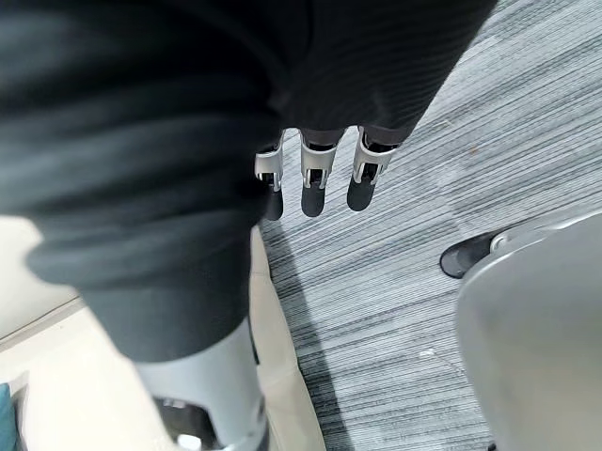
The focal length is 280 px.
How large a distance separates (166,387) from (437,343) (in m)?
0.58

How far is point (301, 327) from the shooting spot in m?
0.64

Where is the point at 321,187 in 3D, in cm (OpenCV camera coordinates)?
(1.7, -3.1, 17.8)

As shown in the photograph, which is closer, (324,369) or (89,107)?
(89,107)

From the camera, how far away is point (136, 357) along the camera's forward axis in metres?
0.06

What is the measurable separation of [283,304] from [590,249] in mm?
559

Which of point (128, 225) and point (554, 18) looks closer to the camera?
point (128, 225)

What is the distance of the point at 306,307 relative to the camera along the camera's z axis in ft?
2.09

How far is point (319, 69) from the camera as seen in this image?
64 mm

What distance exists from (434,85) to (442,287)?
52.9 cm

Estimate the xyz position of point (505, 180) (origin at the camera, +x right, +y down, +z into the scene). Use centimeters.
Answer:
(37.2, -9.9, 50.1)

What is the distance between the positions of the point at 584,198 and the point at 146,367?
0.64 meters

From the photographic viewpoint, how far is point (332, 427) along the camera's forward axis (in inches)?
23.39

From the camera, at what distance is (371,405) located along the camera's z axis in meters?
0.57

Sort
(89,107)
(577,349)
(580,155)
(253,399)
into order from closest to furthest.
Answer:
(89,107), (253,399), (577,349), (580,155)

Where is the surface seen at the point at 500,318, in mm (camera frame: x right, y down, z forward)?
(135, 53, 186)

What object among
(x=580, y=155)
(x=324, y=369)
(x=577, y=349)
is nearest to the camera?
(x=577, y=349)

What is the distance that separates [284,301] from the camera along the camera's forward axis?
661mm

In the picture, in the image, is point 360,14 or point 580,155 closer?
point 360,14

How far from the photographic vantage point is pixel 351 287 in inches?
23.66

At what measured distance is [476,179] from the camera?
0.52m

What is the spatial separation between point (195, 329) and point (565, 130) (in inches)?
25.99

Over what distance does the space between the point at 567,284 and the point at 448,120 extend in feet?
1.57
